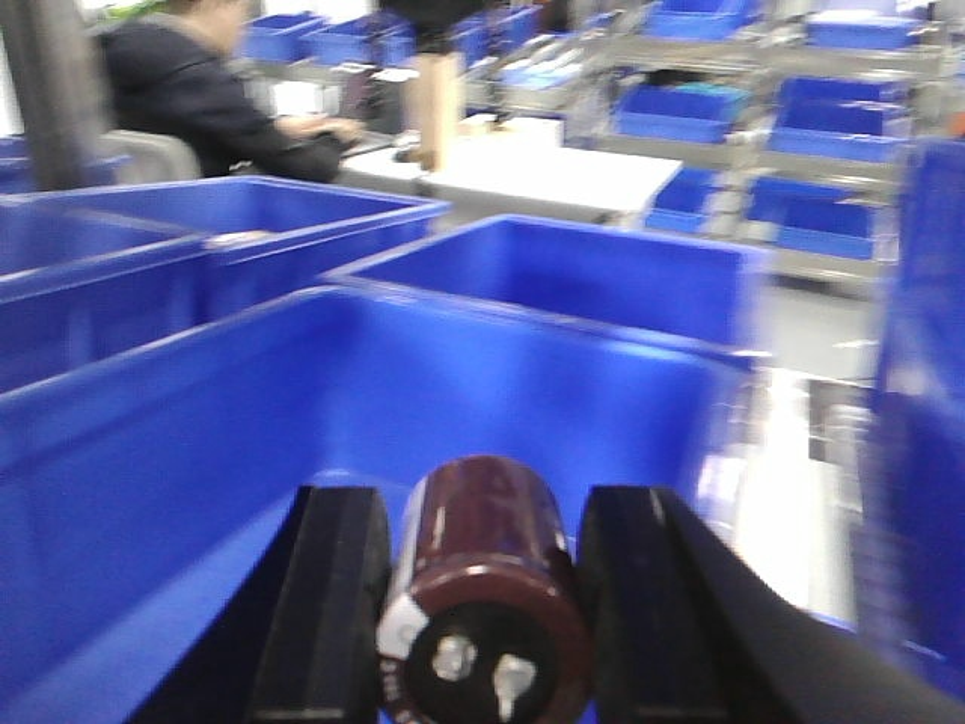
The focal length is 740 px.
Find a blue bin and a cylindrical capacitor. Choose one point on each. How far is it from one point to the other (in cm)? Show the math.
Blue bin: at (180, 451), depth ≈ 45.0 cm
Cylindrical capacitor: at (483, 596), depth ≈ 10.3 cm
Difference across the image ≈ 18.2 cm
Depth difference = 45.0 − 10.3 = 34.7 cm
Distance = √(difference across the image² + depth difference²) = √(18.2² + 34.7²) = 39.2 cm
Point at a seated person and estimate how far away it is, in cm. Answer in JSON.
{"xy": [196, 91], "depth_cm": 153.9}
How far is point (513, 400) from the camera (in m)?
0.542
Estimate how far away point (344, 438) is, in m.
0.607
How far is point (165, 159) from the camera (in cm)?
144.7
